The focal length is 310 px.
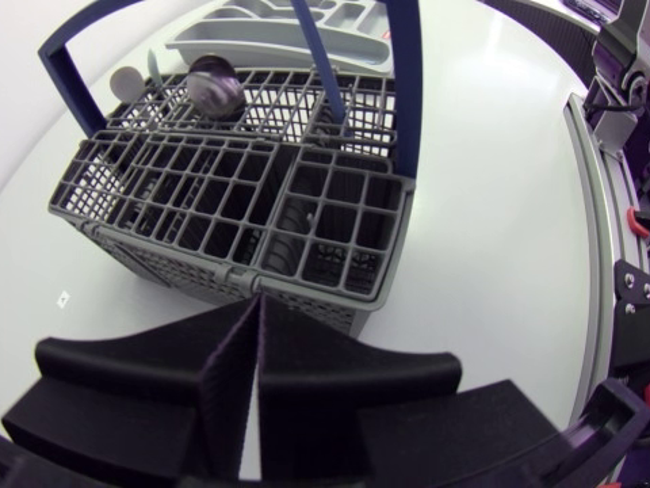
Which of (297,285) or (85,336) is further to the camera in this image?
(85,336)

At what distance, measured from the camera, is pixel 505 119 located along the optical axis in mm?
325

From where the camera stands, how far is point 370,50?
369 millimetres

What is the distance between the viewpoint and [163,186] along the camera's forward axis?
15.6 cm

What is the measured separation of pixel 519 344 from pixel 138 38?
0.899 metres

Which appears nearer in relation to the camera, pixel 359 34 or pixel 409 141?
pixel 409 141

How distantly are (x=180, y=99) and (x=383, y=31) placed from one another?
41.7 cm

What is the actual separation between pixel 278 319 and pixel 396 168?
3.84 inches

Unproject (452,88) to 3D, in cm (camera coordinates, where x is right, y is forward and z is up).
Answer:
(18.2, 35.4, 20.3)

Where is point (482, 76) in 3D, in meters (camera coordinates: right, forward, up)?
(0.250, 0.370, 0.241)

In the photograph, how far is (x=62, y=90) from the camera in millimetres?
127

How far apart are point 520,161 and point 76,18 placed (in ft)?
1.332

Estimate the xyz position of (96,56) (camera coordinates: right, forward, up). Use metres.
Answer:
(-0.488, 0.440, 0.414)

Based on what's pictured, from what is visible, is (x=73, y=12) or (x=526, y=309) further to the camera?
(x=73, y=12)

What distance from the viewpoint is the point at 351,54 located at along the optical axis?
1.260ft

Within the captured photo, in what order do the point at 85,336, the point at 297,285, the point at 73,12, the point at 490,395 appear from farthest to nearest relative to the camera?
the point at 73,12 → the point at 85,336 → the point at 297,285 → the point at 490,395

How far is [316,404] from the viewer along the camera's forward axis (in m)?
0.043

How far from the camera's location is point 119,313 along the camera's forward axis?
23.3cm

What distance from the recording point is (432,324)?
0.225 metres

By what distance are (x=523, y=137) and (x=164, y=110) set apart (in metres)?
0.392

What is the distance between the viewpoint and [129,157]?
169 millimetres

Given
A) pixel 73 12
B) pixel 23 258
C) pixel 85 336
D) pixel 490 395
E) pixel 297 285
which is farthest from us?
pixel 73 12

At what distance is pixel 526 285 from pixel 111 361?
0.291 m
